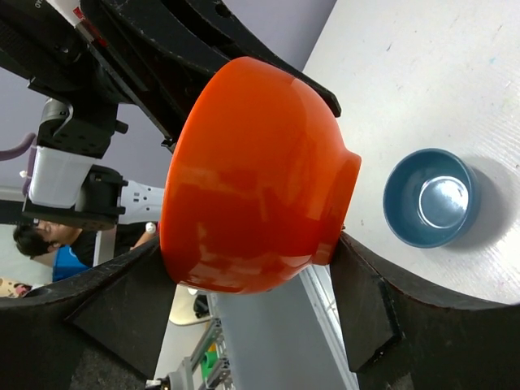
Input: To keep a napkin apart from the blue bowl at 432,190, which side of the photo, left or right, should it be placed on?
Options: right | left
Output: left
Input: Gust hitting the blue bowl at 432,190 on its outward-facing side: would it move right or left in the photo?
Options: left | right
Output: left
